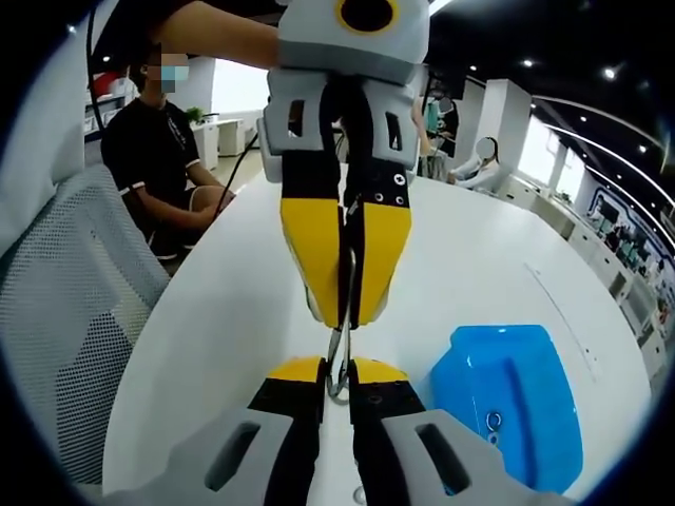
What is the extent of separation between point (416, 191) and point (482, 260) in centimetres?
29.9

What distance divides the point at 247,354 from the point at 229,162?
153.68 inches

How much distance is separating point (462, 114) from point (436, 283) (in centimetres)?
476.3

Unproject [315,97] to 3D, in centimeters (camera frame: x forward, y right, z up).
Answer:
(8.6, -1.1, 7.7)

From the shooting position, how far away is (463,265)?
0.295 m

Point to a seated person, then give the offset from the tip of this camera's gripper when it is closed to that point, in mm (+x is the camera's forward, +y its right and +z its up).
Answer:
(169, 147), offset (423, -613, 460)

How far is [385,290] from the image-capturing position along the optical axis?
0.272 ft

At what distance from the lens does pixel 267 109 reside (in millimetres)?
81

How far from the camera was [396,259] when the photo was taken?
0.082m

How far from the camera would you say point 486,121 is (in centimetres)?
291.0

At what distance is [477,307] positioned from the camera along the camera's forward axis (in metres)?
0.227

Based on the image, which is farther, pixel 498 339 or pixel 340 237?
pixel 498 339

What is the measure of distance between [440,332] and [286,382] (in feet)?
0.555

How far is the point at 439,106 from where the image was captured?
148.6 centimetres

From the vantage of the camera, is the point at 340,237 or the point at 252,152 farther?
the point at 252,152

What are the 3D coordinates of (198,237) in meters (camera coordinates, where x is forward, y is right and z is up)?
(0.617, -0.455, 0.066)

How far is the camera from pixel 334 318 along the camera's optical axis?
0.079 m

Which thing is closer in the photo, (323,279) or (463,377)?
(323,279)
